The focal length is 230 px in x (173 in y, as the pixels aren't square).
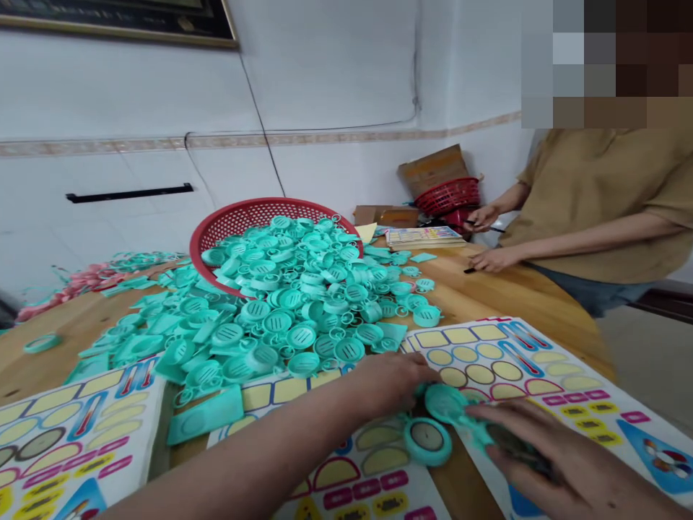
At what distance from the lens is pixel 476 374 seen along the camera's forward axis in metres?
0.303

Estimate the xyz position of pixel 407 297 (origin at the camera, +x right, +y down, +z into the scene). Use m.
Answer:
(0.130, 0.106, 0.472)

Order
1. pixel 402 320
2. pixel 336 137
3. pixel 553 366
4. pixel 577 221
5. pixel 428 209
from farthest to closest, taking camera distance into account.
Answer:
pixel 428 209
pixel 336 137
pixel 577 221
pixel 402 320
pixel 553 366

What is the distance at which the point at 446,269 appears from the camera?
0.654 metres

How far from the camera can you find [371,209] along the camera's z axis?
1.597 metres

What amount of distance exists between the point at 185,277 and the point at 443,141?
2.331 metres

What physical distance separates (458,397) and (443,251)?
63.8 centimetres

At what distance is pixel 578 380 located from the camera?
277 mm

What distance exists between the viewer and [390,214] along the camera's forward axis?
1.536 metres

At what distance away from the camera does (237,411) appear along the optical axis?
11.23 inches

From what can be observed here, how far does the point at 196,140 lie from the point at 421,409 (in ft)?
5.682

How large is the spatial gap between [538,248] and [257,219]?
2.329ft

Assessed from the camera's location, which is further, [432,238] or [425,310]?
[432,238]

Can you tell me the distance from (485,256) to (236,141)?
1.517m

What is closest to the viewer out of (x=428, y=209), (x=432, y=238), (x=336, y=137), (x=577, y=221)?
(x=577, y=221)

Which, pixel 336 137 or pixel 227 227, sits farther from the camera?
pixel 336 137

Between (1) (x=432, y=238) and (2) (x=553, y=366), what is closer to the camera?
(2) (x=553, y=366)

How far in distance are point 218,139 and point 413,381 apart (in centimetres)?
168.7

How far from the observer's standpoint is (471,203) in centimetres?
170.2

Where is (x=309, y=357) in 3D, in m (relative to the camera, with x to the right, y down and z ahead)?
(-0.059, 0.206, 0.354)

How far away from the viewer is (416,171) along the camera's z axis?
64.27 inches

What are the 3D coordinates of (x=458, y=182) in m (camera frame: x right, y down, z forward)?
(0.835, -0.759, 1.688)

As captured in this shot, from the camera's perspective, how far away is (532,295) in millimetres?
484
